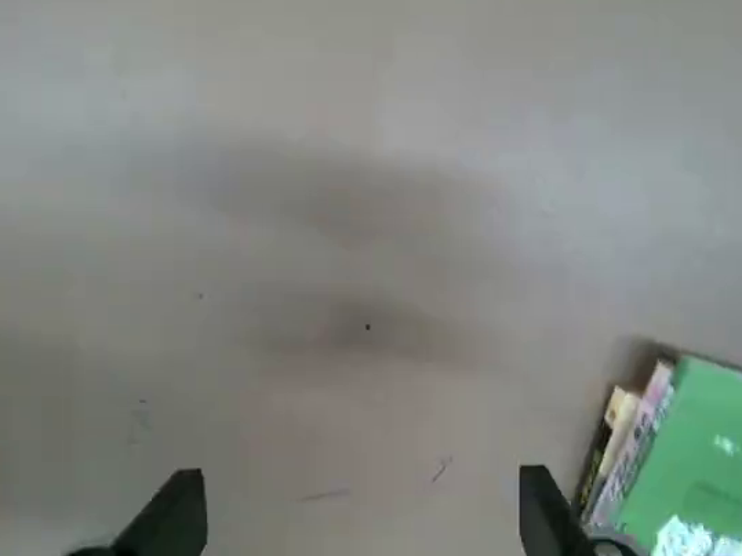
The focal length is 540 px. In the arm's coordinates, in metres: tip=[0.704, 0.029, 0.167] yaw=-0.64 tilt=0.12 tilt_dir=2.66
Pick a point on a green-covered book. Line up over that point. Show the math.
Green-covered book: pixel (735, 480)
Where the gripper would land: (415, 339)
Error right in the picture ≈ 0.161 m
Error up in the picture ≈ -0.059 m
Picture right, in the arm's axes = (cos(yaw), sin(yaw)) = (cos(-0.64), sin(-0.64)) = (0.802, -0.597)
Picture up, in the arm's axes = (-sin(yaw), cos(yaw)) = (0.597, 0.802)
Move = error right · picture right + error up · picture up = 0.161 · (0.802, -0.597) + (-0.059) · (0.597, 0.802) = (0.094, -0.143) m
Goal = tip + move = (0.704, 0.029) + (0.094, -0.143) = (0.798, -0.114) m
Length of the move = √(0.094² + (-0.143)²) = 0.171 m
Lined up before the move (within 0.02 m)? 0.171 ≥ 0.02, so no
